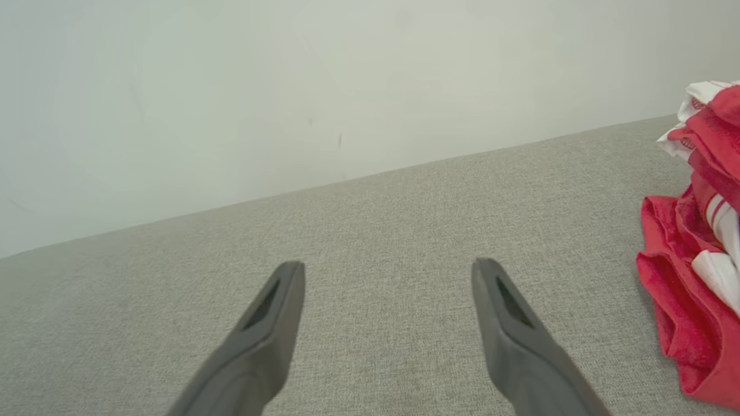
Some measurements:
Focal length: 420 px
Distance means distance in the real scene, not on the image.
The segment joining the spot at pixel 372,129 and the spot at pixel 588,270 has a length of 43 cm.
From the spot at pixel 197,94 to the spot at pixel 220,398 it is 63 cm.
From the lens, the spot at pixel 588,270 is about 24 cm away.
Of the pair the spot at pixel 705,401 and the spot at pixel 197,94, the one farther out is the spot at pixel 197,94.
